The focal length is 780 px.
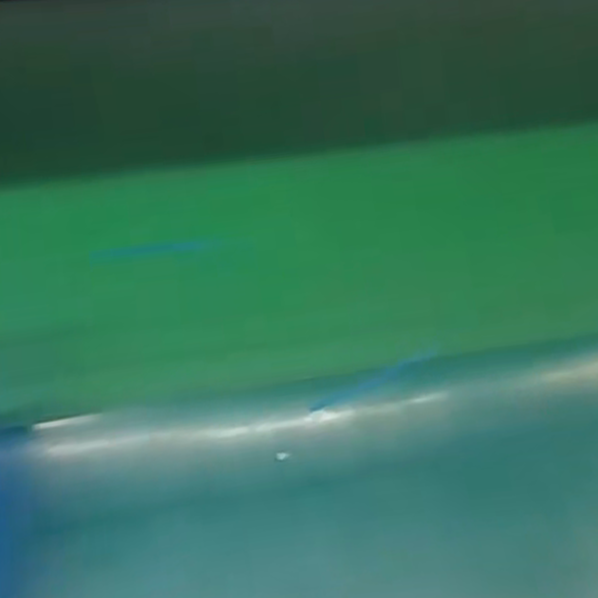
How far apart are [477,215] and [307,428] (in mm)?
453

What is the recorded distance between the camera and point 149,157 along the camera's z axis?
582 millimetres

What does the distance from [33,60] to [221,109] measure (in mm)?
157

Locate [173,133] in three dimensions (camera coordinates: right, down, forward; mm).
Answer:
(-98, -130, 590)

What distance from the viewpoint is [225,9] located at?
0.589 meters

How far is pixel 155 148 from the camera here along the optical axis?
58.4 centimetres

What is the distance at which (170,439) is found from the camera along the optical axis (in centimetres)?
35.4

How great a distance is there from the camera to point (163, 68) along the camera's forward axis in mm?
575

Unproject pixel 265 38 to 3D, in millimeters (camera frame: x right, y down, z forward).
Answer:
(-28, -215, 618)

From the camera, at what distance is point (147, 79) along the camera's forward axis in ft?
1.871

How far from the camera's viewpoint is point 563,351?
0.397 meters

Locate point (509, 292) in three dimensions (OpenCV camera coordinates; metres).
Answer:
(0.198, -0.011, 0.760)

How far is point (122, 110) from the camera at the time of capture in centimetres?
56.5

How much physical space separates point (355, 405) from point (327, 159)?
36.0 centimetres

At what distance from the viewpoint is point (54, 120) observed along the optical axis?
53.4cm
